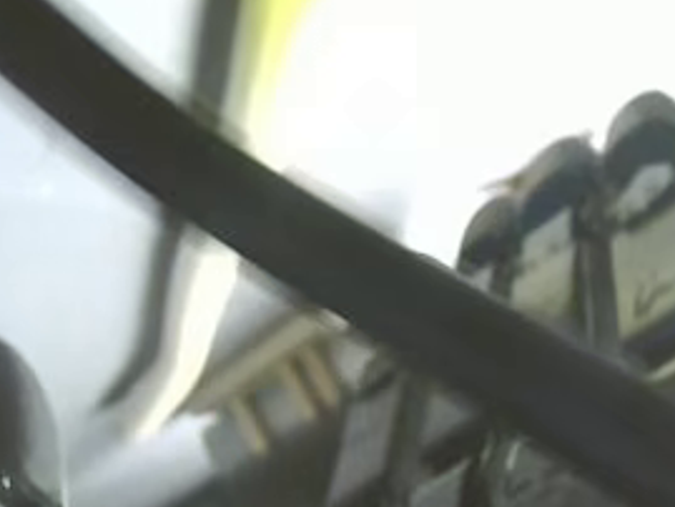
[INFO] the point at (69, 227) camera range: 10.8 in
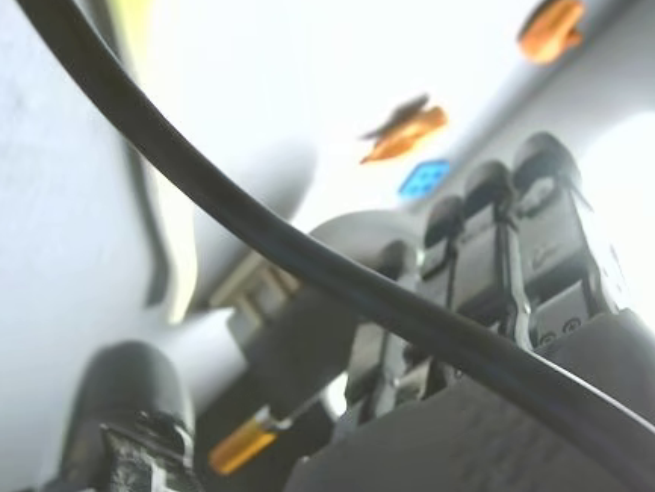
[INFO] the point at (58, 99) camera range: 9.5 in
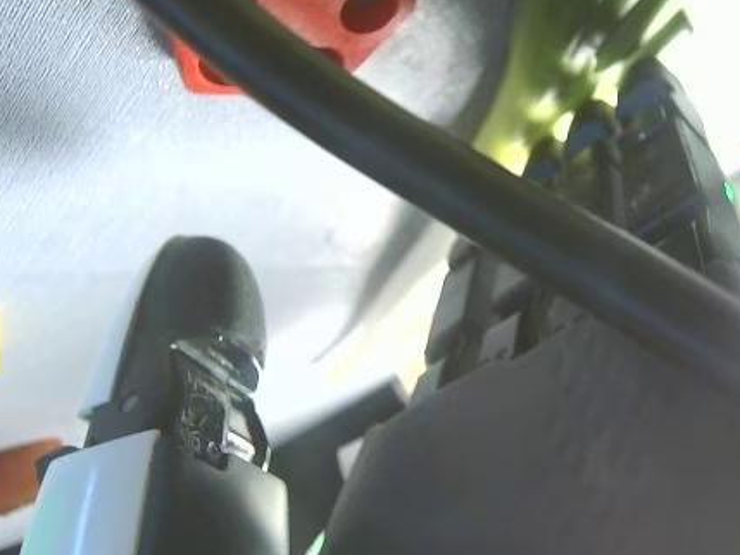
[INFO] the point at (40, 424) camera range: 12.7 in
